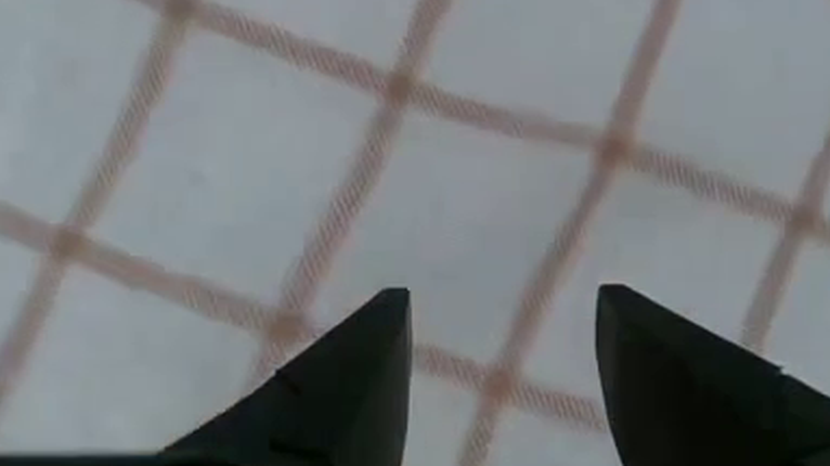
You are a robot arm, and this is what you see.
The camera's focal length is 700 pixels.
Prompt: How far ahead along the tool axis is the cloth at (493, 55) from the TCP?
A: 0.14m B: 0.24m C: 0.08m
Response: C

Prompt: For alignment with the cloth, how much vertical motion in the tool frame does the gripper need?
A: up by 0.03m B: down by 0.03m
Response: A

